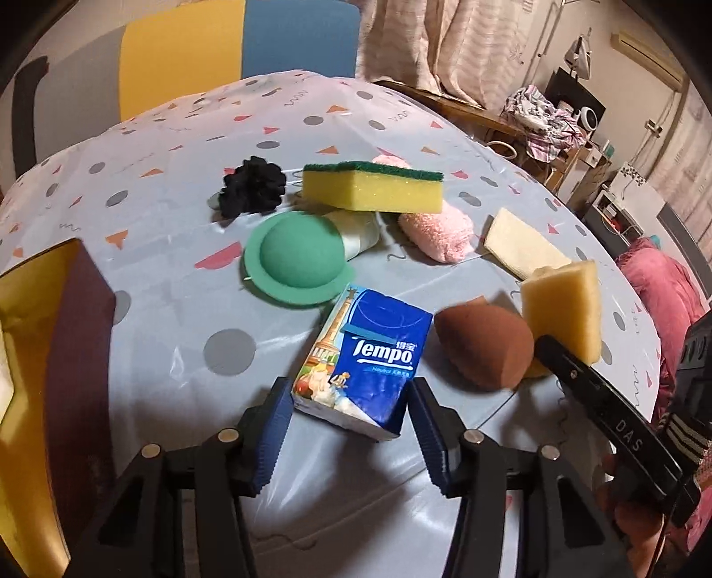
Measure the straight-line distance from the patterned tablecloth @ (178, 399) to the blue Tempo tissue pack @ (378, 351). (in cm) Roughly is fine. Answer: 11 centimeters
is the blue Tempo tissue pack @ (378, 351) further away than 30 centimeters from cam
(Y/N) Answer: N
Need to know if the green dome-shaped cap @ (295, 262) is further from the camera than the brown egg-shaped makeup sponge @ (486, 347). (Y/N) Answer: Y
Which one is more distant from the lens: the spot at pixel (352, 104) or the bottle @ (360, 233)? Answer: The spot at pixel (352, 104)
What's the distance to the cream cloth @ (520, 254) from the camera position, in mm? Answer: 232 millimeters
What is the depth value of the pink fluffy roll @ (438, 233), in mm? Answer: 196 millimeters
